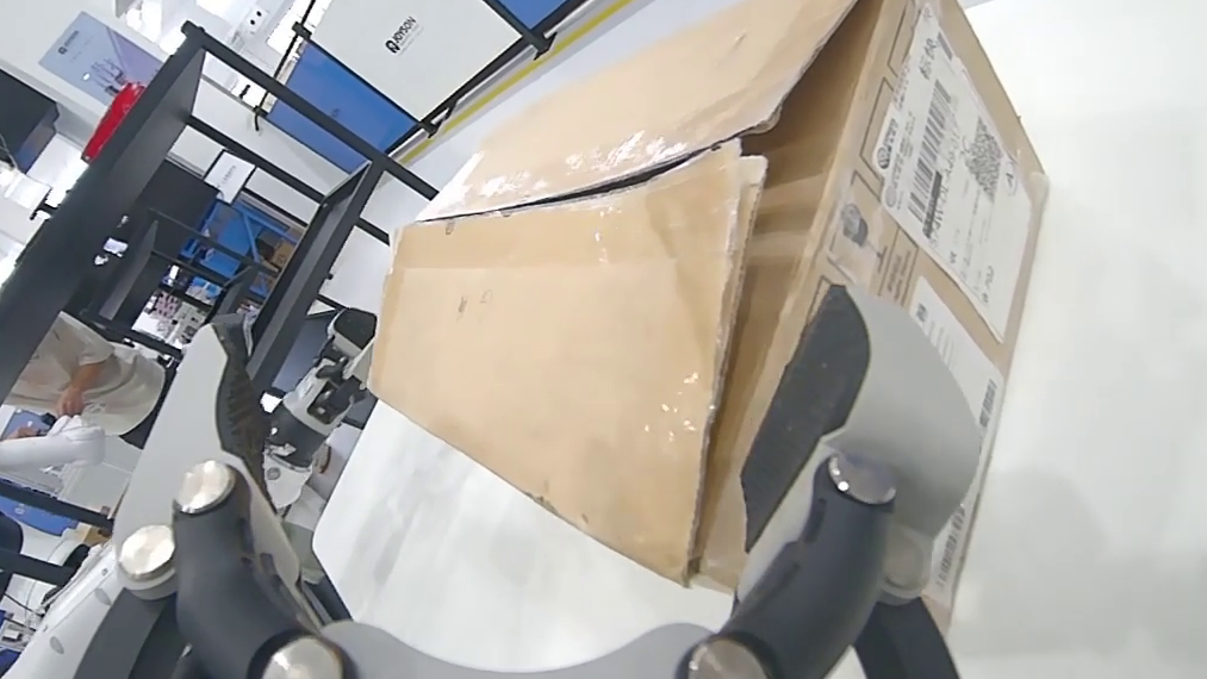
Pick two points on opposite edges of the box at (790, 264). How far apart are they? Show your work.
Actual size: about 31.6 cm
Opposite edges: (442, 438), (1030, 145)
Size in the image = sqrt((1030 - 442)^2 + (438 - 145)^2) = 657 px
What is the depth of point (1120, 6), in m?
0.284
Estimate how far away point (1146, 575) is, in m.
0.189
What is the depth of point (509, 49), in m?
3.176
